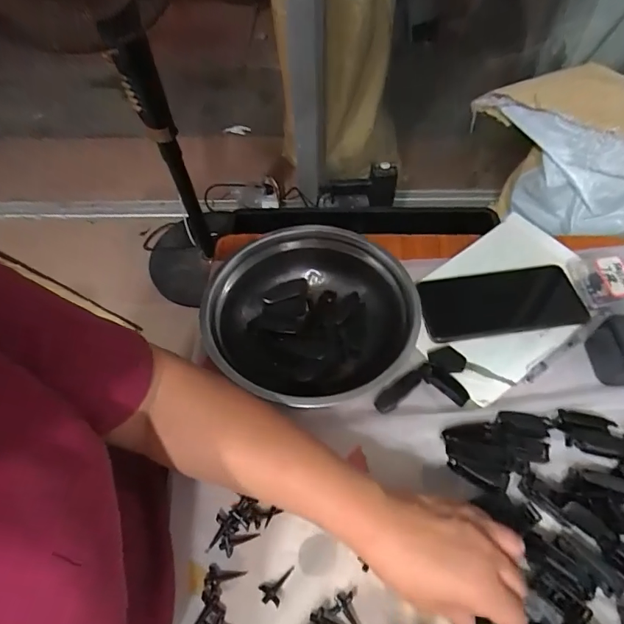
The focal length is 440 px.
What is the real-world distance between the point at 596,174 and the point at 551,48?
0.469m

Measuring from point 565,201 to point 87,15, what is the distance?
1.019 meters

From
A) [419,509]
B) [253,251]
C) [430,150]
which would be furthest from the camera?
[430,150]

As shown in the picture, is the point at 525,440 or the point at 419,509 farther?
the point at 525,440

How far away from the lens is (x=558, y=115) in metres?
0.950

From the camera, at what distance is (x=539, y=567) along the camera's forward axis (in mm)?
332

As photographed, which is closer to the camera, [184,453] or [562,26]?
[184,453]

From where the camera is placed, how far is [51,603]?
19.4 centimetres

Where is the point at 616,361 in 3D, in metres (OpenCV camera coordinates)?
(0.283, 0.046, 0.412)

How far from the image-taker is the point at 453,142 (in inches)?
50.64

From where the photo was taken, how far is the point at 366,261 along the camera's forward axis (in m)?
0.472

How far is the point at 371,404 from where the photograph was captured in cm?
41.9

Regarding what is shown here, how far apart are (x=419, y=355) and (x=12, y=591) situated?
1.188ft

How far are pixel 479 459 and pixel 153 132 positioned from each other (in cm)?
83.6

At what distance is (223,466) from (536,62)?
1.389 m

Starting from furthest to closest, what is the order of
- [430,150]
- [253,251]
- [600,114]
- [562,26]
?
[430,150]
[562,26]
[600,114]
[253,251]

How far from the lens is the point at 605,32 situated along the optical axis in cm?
105.3

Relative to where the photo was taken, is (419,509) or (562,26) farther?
(562,26)

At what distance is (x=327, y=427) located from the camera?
395 mm

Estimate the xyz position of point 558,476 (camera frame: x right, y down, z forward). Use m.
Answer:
(0.213, 0.142, 0.380)

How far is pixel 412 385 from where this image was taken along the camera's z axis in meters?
0.429

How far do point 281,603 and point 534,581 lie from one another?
19.0 centimetres

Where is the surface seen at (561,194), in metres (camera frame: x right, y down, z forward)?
(0.572, -0.269, 1.015)
